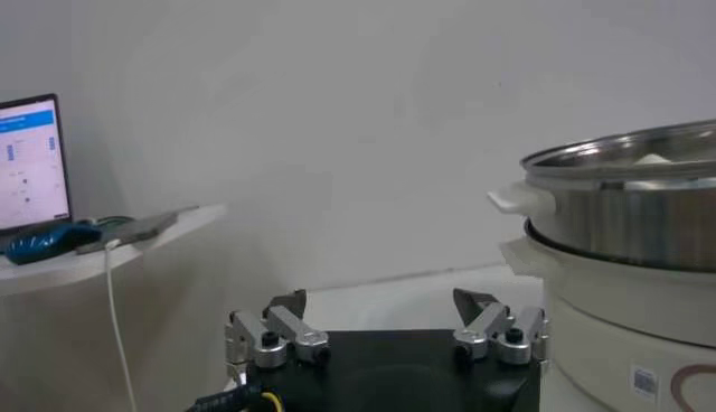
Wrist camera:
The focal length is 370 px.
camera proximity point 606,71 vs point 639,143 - point 639,143
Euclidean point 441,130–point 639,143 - 11.8 inches
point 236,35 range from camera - 26.4 inches
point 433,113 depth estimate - 25.9 inches
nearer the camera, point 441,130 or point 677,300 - point 677,300
